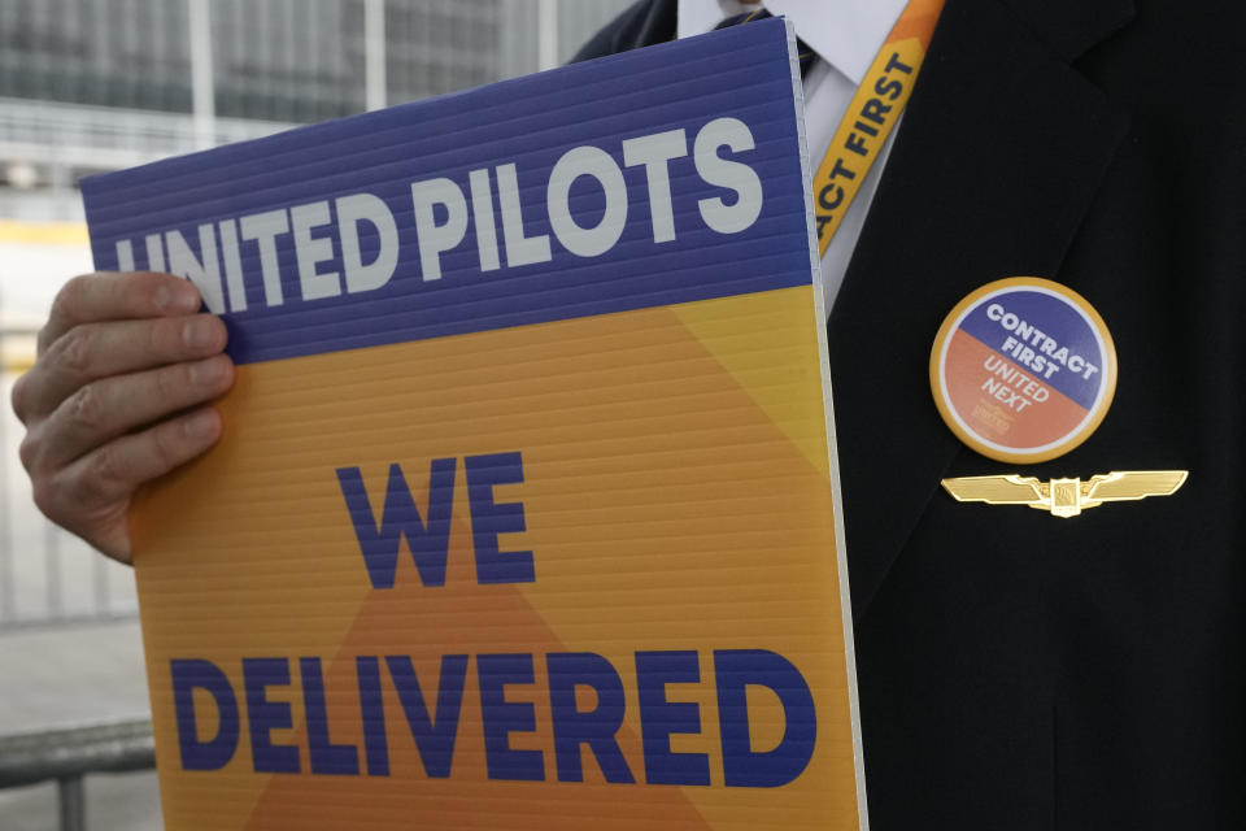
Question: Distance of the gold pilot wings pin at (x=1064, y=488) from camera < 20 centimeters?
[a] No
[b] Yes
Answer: [a] No

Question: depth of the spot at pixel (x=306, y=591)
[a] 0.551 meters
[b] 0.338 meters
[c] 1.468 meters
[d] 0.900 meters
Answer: [a] 0.551 meters

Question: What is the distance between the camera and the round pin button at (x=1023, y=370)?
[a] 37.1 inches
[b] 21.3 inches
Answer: [b] 21.3 inches

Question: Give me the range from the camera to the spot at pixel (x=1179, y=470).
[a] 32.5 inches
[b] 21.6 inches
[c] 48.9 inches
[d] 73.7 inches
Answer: [b] 21.6 inches

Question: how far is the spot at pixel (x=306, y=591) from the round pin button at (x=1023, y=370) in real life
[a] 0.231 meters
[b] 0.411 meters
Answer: [a] 0.231 meters

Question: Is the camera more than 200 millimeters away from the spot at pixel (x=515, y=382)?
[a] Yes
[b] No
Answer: [a] Yes

